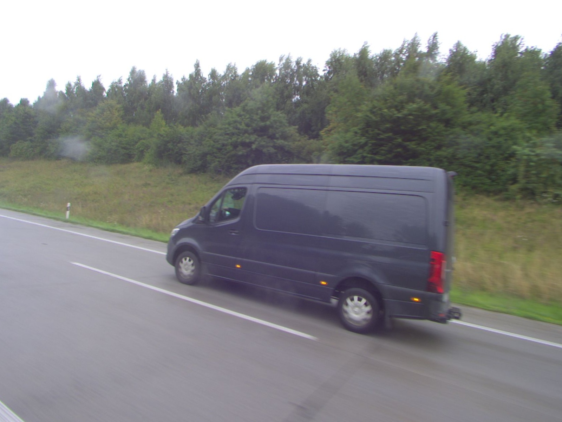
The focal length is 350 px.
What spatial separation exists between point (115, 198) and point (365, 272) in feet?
89.4

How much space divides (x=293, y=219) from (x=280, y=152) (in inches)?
927

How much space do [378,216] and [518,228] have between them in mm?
13917

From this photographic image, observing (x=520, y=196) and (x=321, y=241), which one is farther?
(x=520, y=196)

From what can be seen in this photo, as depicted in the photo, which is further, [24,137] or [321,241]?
[24,137]

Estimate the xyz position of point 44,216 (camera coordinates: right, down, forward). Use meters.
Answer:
(-14.56, 0.33, 20.65)

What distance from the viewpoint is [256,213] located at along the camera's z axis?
21.6ft

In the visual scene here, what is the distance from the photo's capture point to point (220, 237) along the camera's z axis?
678 centimetres

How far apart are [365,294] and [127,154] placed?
39.6m

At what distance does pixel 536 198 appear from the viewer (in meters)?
18.3

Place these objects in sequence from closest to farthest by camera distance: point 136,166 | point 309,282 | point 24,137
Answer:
point 309,282, point 136,166, point 24,137

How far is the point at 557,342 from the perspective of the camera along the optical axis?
6964 mm

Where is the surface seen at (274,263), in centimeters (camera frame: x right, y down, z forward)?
(-11, 91, 617)

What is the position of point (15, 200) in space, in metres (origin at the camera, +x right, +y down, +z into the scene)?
(-23.66, -0.89, 29.76)

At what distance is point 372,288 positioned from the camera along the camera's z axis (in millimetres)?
5406

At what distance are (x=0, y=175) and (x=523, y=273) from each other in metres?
50.6

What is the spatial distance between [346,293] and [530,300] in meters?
7.67

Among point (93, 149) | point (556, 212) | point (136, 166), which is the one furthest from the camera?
point (93, 149)

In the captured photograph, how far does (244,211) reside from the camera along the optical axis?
22.2 feet

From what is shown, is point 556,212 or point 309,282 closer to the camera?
point 309,282

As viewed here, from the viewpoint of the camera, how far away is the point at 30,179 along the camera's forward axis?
3625 cm

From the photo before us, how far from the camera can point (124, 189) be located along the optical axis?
1155 inches

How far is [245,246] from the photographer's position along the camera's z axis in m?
6.52
